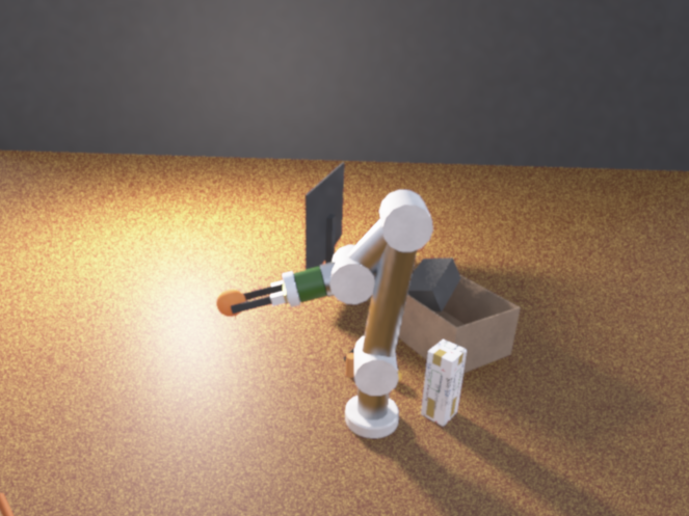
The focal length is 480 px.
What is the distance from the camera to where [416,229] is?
981mm

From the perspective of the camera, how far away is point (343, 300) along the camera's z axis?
3.638 feet

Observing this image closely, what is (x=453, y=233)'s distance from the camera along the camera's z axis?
258.1 cm

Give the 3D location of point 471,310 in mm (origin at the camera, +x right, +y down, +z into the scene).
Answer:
(437, 182, 1658)

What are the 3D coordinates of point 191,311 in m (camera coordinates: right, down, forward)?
(-0.543, 0.192, 1.725)

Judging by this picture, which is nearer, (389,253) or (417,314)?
(389,253)

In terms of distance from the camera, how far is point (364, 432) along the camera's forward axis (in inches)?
46.48

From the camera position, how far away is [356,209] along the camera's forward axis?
2.917 metres

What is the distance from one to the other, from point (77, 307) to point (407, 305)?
1168 millimetres

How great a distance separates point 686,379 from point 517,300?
1.961ft

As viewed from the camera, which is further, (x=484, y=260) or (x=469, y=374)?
(x=484, y=260)

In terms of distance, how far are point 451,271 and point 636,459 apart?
2.309 ft

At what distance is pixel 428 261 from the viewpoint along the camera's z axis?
163.3cm

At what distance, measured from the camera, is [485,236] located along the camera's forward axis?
2.552m

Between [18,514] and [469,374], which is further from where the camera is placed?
[469,374]

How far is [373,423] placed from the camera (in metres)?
1.187

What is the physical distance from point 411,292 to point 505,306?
300 millimetres
